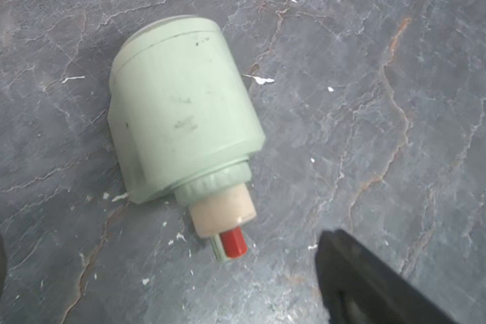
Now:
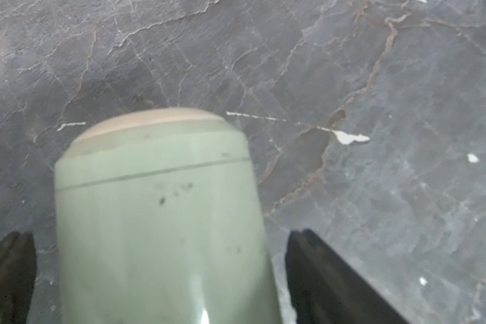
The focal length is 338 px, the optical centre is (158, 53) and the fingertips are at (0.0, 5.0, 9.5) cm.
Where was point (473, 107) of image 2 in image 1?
[327, 61]
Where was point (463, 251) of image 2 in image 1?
[331, 141]
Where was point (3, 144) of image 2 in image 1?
[17, 94]
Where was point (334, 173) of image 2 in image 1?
[256, 101]
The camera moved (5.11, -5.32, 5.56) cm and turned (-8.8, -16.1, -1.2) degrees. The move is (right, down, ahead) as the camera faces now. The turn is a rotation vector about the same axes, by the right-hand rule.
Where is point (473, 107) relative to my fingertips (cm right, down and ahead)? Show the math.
Same point in image 1: (327, 61)
Lens distortion: small
Without the rotation = (327, 61) rotated by (8.8, 16.1, 1.2) degrees = (472, 10)
Shift in y = 10 − 107 = -97 px
Pixels from centre = 10 − 53 = -43 px
Depth = (focal length × move down − pixels from centre × move ahead) / shift = (338 × (-5.32) − (-43) × 5.56) / (-97) = (-1798.16 − (-239.08)) / (-97) = -1559.08 / (-97) = 16.1 cm
Right of the camera ≈ 15.1 cm
Down from the camera ≈ 2.4 cm
Offset = (right, down, depth) − fingertips = (15.1, 2.4, 16.1) − (0.0, 5.0, 9.5) = (15.1, -2.6, 6.6) cm
Between the fingers? no
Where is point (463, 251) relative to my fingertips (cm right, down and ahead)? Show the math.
Same point in image 1: (331, 141)
Lens distortion: small
Without the rotation = (331, 141) rotated by (8.8, 16.1, 1.2) degrees = (465, 105)
Shift in y = 105 − 251 = -146 px
Pixels from centre = 105 − 53 = 52 px
Depth = (focal length × move down − pixels from centre × move ahead) / shift = (338 × (-5.32) − 52 × 5.56) / (-146) = (-1798.16 − 289.12) / (-146) = -2087.28 / (-146) = 14.3 cm
Right of the camera ≈ 13.0 cm
Down from the camera ≈ 7.8 cm
Offset = (right, down, depth) − fingertips = (13.0, 7.8, 14.3) − (0.0, 5.0, 9.5) = (13.0, 2.8, 4.8) cm
Between the fingers? no
